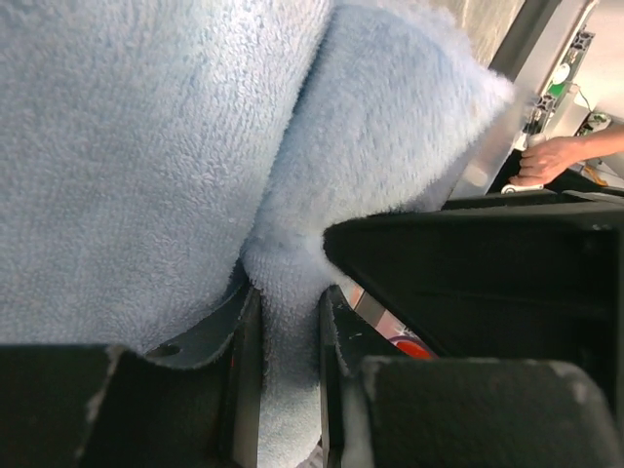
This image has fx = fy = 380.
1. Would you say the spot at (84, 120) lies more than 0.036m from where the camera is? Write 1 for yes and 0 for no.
1
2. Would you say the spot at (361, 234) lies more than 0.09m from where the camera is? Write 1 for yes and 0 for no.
1
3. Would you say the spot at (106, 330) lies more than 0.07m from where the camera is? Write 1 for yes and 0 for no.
1
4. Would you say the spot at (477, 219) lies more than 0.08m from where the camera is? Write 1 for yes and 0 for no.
1
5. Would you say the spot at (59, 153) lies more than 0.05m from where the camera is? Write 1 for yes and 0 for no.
1
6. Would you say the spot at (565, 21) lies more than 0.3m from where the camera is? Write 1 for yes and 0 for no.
1
